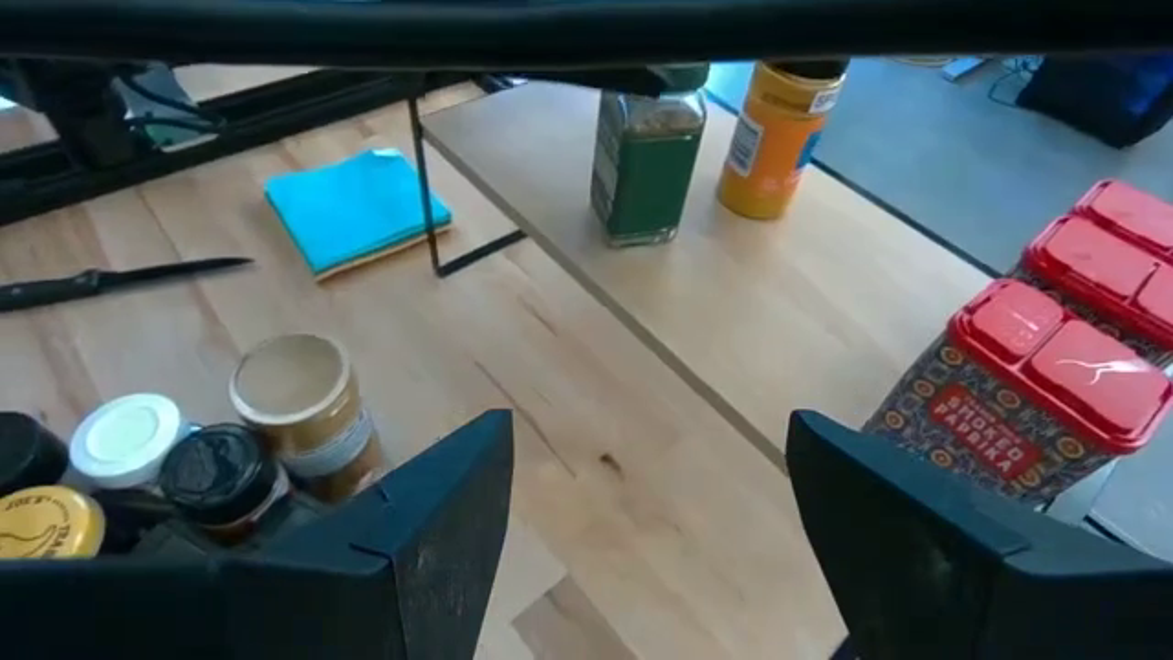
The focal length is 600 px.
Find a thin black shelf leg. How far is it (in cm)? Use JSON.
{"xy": [499, 244], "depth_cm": 54.0}
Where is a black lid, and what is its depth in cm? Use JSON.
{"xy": [217, 477], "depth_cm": 27.4}
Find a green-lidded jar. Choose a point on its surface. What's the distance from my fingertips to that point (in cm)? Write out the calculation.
Where the fingertips would meet: at (654, 433), depth: about 10.9 cm
Green-lidded jar: at (649, 131), depth: about 28.3 cm
Forward = object depth - fingertip depth = 28.3 - 10.9 = 17.4 cm
Right of the fingertips: about 1.5 cm
Down from the fingertips: about -11.5 cm
Total distance = sqrt(forward^2 + right^2 + down^2) = sqrt(17.4^2 + 1.5^2 + (-11.5)^2) = 20.9 cm
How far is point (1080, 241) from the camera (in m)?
0.251
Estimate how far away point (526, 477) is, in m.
0.401
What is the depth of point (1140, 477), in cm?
44.2
